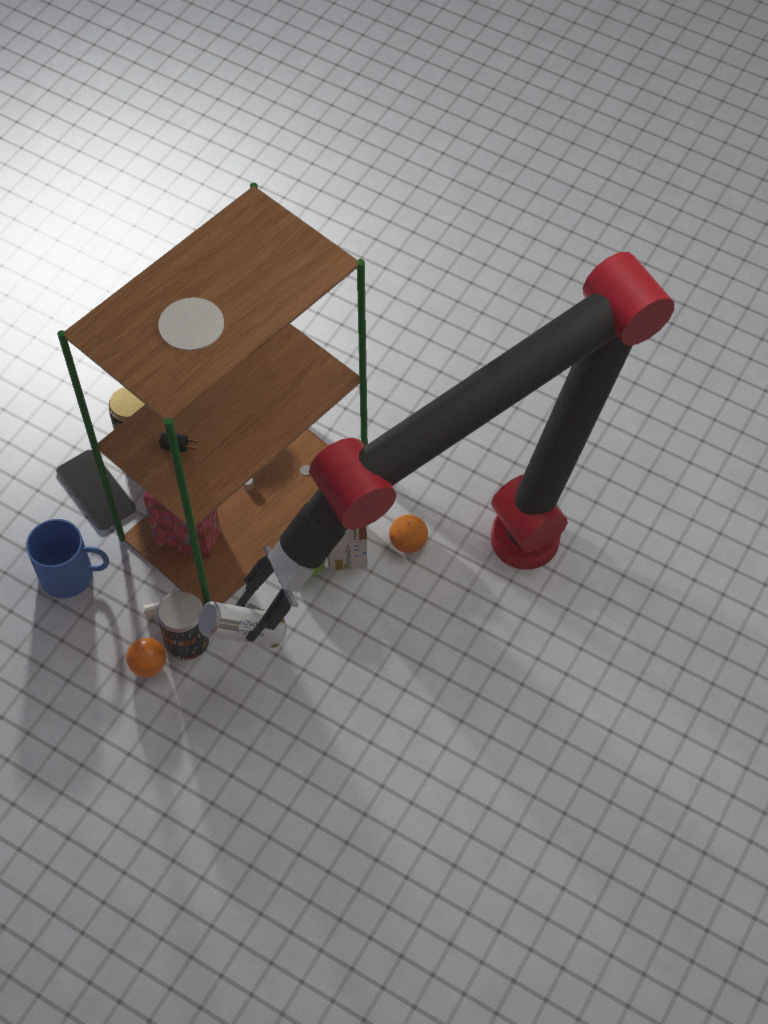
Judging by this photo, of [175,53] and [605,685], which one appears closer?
[605,685]

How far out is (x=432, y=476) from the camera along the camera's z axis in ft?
8.732

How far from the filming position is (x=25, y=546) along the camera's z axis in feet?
8.492

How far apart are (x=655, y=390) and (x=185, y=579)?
0.920m

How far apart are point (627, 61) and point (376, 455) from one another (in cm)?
148.0

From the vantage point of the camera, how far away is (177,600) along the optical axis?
7.908 feet

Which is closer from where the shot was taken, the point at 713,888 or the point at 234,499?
the point at 713,888

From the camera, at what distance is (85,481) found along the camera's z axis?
2.646 metres

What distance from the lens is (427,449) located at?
2124mm

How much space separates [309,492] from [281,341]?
0.306 m

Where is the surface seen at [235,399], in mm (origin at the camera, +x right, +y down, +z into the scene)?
(-235, -178, 2394)

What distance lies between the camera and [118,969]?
2219 mm

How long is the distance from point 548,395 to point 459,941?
100.9cm

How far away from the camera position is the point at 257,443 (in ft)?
7.711

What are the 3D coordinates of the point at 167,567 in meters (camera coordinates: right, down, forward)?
(-0.367, 0.094, 2.559)

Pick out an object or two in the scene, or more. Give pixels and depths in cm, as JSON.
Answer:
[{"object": "can", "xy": [237, 624], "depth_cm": 224.5}]

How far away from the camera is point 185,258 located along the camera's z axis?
2176 mm

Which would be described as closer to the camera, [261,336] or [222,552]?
[261,336]
